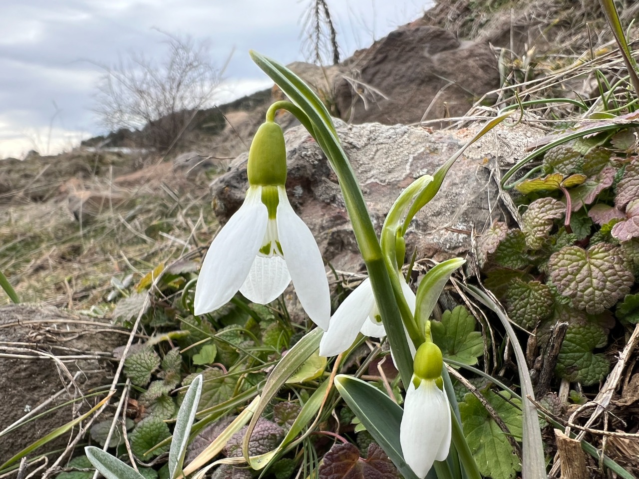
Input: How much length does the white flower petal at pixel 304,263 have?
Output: 24mm
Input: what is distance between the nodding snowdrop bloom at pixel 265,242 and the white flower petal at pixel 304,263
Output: 12mm
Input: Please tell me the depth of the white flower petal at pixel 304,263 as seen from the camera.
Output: 91mm
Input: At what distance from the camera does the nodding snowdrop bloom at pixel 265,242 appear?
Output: 100mm
